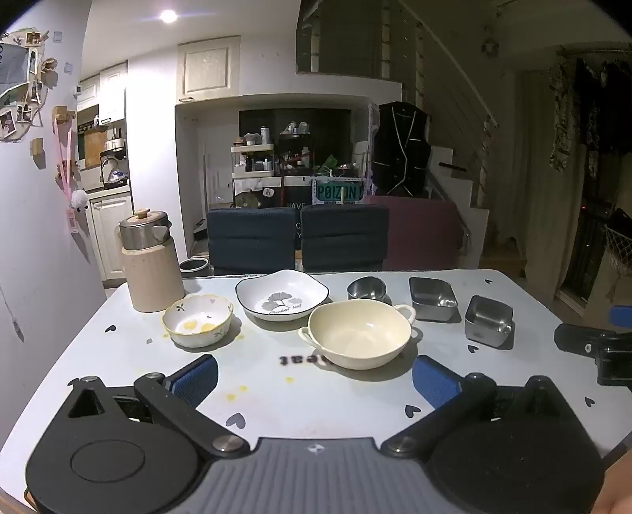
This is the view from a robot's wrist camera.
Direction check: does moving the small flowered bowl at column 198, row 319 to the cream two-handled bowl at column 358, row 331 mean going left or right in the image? Right
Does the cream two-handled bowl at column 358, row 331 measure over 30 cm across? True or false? False
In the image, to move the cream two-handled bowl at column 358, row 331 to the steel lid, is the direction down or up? Up
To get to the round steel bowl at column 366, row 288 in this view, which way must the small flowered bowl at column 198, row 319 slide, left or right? Right
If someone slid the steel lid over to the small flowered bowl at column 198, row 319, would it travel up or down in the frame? Down
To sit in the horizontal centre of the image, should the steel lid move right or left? Right
